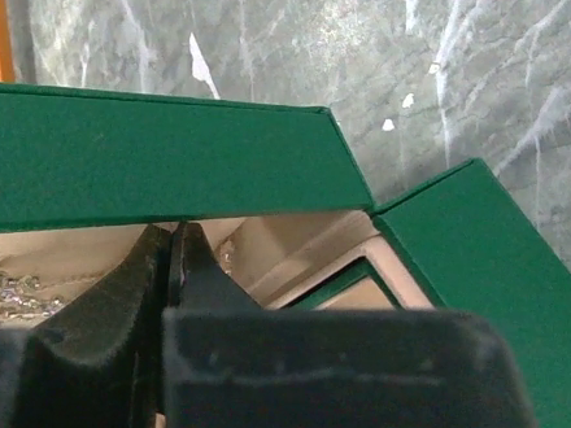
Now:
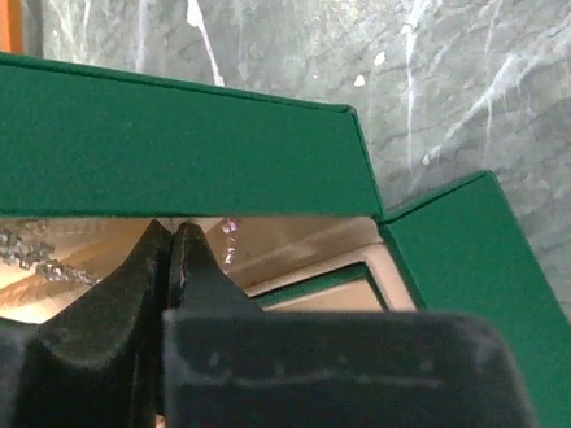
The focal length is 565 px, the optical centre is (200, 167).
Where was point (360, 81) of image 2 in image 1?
[388, 125]
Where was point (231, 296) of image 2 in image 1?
on the gripper
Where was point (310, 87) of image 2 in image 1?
hidden
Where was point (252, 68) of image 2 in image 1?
hidden
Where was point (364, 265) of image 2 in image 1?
moved
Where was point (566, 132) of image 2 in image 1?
out of view
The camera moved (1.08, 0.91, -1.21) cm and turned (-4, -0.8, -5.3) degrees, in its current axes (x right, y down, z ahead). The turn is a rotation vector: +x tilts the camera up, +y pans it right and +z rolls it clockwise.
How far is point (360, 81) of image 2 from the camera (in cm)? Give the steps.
Same point in image 1: (388, 125)
Lens distortion: small
Corrected for the turn = (388, 125) rotated by (4, 0.8, 5.3) degrees = (403, 103)
Disparity in x = 403 - 360 = 43 px
Pixels from centre = 403 - 200 = 203 px
Depth = (focal length * move right - pixels from centre * move ahead) / disparity = (565 * 1.08 - 203 * (-1.21)) / 43 = (610.2 - (-245.63)) / 43 = 855.83 / 43 = 19.9 cm
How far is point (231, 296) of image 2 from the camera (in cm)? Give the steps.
Same point in image 1: it moves with the camera, so can't triangulate
Depth ~ 9.3 cm
